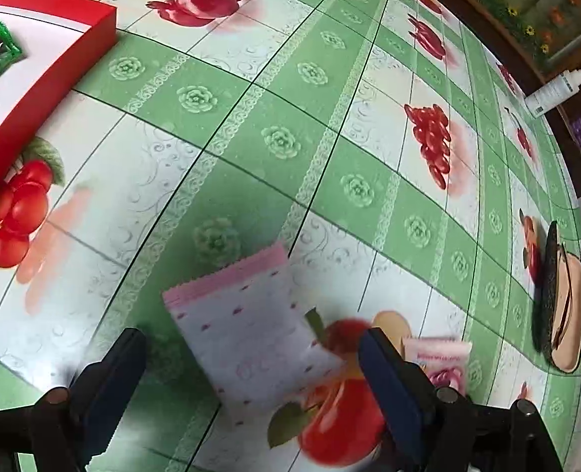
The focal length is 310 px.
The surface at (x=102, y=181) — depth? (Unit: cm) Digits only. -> 12.0
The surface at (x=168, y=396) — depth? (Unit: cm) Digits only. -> 10.8
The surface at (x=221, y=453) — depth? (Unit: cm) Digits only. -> 10.9
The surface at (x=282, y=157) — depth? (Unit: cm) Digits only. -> 16.1
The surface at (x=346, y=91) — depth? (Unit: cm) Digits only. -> 19.9
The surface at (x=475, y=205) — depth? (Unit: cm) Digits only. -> 22.7
